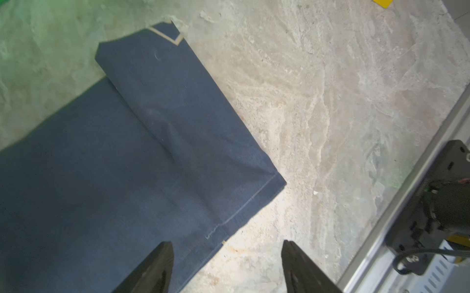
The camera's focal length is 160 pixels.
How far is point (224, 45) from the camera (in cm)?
20.5
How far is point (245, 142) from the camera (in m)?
0.20
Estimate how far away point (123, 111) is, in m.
0.18
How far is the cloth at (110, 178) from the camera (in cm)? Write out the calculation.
Actual span ≈ 22.2 cm
Edges: (49, 117), (199, 268)
Span in pixels = √((199 − 49)² + (268 − 117)²) = 213 px
Distance = focal length × actual span / span in pixels = 160 × 22.2 / 213 = 16.7 cm
